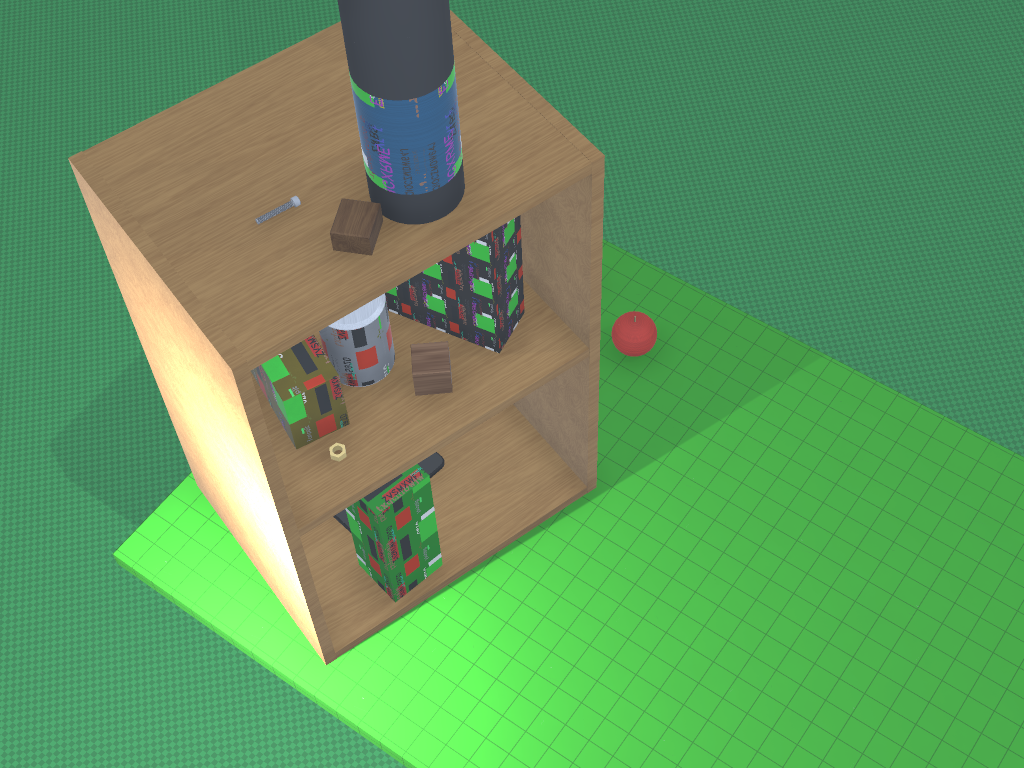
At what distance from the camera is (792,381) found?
198.6 cm

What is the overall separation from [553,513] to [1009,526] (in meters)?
0.554

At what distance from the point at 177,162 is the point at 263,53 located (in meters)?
2.056

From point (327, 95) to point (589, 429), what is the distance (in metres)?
0.528

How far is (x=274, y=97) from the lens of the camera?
1470mm

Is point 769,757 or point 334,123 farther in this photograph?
point 769,757

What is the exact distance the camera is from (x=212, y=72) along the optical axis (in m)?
3.368

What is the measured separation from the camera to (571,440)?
72.76 inches

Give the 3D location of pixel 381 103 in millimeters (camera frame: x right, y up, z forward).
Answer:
(-107, 230, 1252)

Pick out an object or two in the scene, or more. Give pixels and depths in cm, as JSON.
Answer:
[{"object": "box", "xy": [397, 533], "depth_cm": 169.6}, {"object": "cube", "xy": [431, 368], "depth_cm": 159.1}]

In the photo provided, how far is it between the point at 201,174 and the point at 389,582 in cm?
57.2

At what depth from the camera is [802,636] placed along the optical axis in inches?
70.13

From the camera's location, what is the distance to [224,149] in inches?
56.42

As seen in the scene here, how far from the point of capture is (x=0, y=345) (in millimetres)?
2959

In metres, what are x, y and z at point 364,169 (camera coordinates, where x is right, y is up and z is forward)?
(-0.136, 0.198, 1.413)

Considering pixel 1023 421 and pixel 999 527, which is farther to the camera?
pixel 1023 421

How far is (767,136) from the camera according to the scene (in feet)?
10.514

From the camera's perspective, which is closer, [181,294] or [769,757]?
[181,294]
